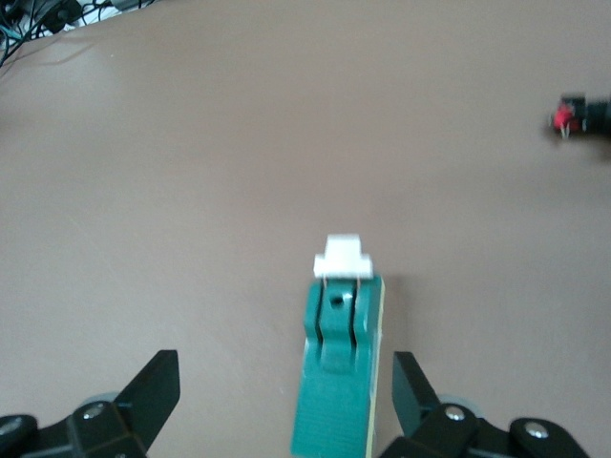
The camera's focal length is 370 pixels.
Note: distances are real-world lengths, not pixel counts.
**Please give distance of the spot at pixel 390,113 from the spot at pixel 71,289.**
The distance is about 36.6 cm.

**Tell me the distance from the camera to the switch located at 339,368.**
I'd estimate 22.9 cm.

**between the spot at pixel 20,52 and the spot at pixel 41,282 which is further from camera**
The spot at pixel 20,52 is the more distant one.

